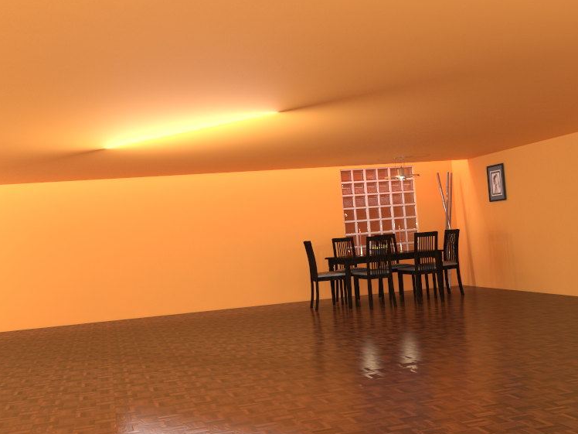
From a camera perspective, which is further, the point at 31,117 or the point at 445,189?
the point at 445,189

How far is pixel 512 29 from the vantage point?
3082 millimetres

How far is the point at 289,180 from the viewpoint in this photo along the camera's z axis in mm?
9096

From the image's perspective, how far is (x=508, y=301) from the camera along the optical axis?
24.2 feet

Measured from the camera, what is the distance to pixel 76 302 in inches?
327

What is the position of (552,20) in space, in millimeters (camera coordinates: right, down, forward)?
(1135, -848, 3000)

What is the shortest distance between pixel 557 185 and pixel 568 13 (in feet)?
16.4

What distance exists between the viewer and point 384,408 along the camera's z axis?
11.0 ft

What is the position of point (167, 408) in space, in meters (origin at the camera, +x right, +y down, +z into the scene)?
(-0.66, 1.03, 3.66)

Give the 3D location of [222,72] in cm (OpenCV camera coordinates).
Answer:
(-33, -72, 341)

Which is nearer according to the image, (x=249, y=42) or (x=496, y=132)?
(x=249, y=42)

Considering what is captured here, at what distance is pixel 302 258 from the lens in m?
9.10

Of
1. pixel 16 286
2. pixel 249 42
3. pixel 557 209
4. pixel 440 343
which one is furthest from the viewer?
pixel 16 286

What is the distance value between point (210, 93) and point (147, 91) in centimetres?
37

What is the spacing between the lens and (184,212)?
28.6 feet

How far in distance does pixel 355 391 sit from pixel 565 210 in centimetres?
465

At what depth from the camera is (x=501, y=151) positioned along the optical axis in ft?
28.0

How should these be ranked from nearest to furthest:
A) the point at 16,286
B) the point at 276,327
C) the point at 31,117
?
the point at 31,117 < the point at 276,327 < the point at 16,286

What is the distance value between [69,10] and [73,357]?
400cm

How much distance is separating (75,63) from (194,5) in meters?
0.86

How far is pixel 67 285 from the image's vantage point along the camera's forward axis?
27.2ft

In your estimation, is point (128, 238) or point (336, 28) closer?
point (336, 28)

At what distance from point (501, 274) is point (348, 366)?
4.84m
